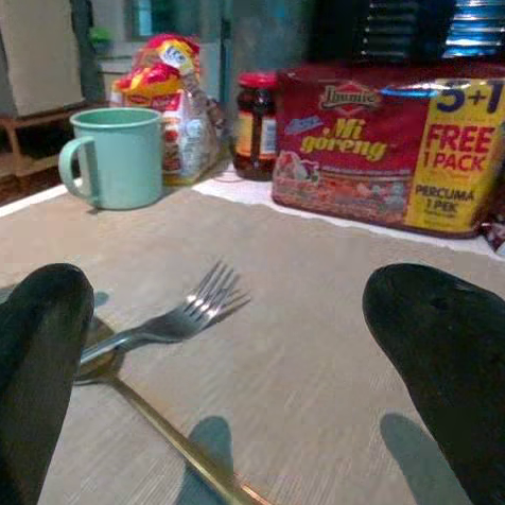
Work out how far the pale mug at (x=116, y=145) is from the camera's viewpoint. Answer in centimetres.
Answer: 36.6 cm from the camera.
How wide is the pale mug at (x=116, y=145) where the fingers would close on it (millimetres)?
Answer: Around 91 mm, I'd say.
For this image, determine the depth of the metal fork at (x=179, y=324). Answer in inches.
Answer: About 9.6 in.
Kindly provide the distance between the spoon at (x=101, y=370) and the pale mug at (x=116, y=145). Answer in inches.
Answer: ~8.5 in
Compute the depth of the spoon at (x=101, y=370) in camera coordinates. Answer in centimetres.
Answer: It's about 21.1 cm away.
